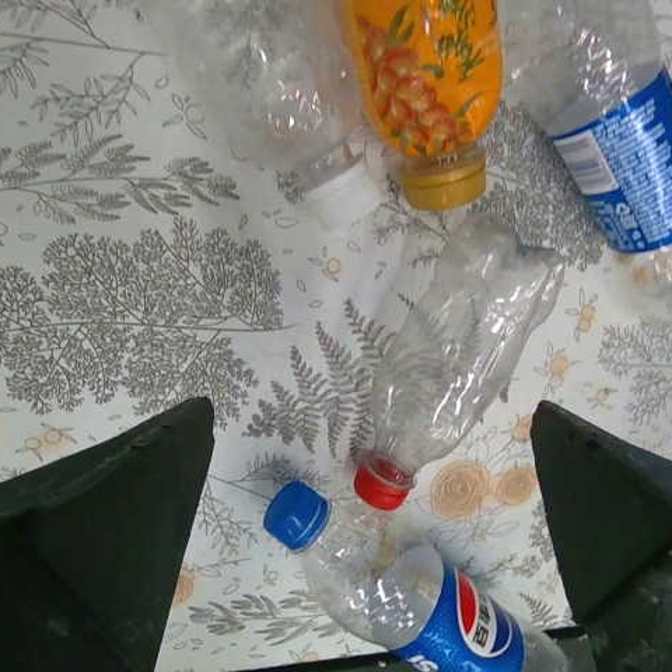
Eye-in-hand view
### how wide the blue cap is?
About 2.8 cm across.

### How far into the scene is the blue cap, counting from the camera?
26.7 cm, roughly.

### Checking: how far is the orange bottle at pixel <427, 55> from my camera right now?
Roughly 20.8 cm from the viewpoint.

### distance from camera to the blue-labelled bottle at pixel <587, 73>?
Close to 25.8 cm.

